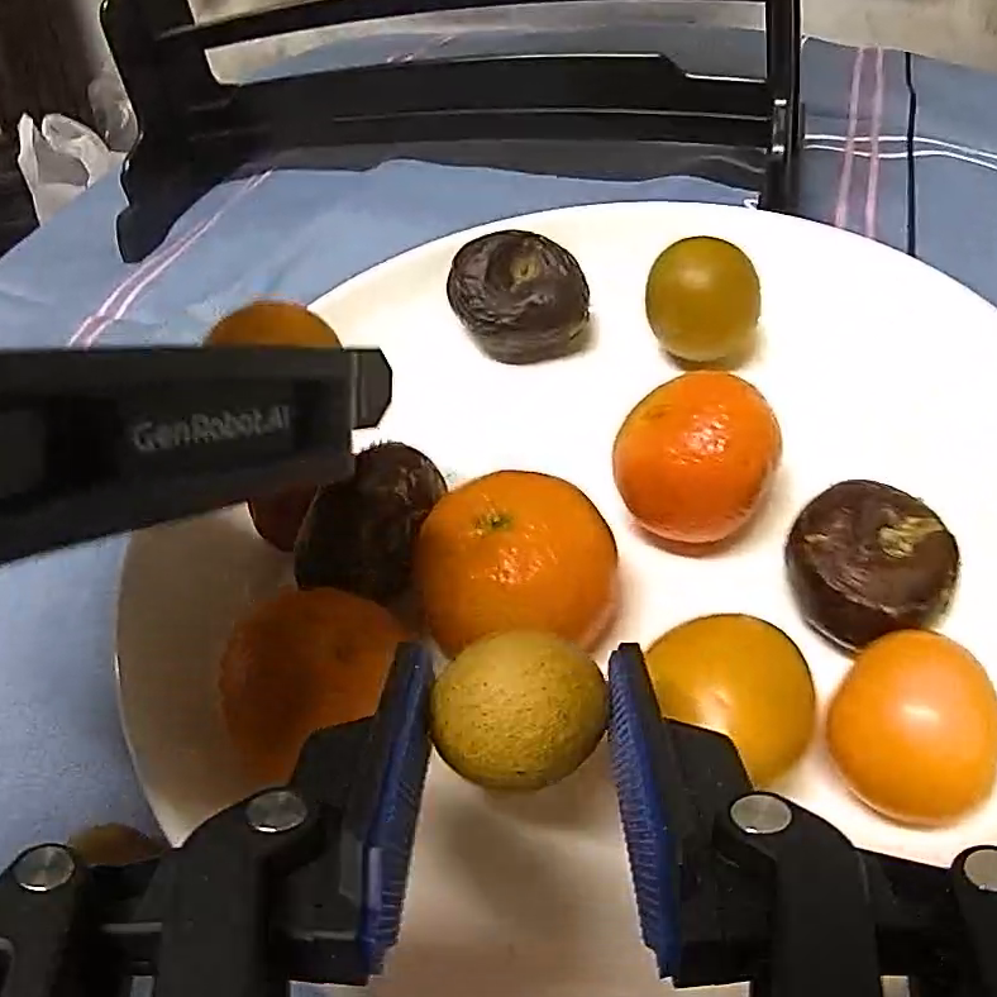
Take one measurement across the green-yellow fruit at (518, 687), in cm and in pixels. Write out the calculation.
True size ≈ 2.4 cm
Edge pixels: (518, 631), (518, 790)
Apparent size = 790 − 631 = 159 px
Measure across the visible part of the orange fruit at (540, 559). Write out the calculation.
True size ≈ 4.3 cm
Edge pixels: (414, 566), (616, 555)
Apparent size = √((616 − 414)² + (566 − 555)²) = 202 px
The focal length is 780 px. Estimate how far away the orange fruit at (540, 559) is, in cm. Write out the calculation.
Depth = focal length × true size ÷ apparent size = 780 × 4.3 ÷ 202 = 16.6 cm
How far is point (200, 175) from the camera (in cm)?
42.4
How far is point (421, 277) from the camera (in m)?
0.261
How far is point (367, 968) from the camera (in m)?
0.063
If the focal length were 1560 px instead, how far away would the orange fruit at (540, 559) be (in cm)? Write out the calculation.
Depth = focal length × true size ÷ apparent size = 1560 × 4.3 ÷ 202 = 33.2 cm
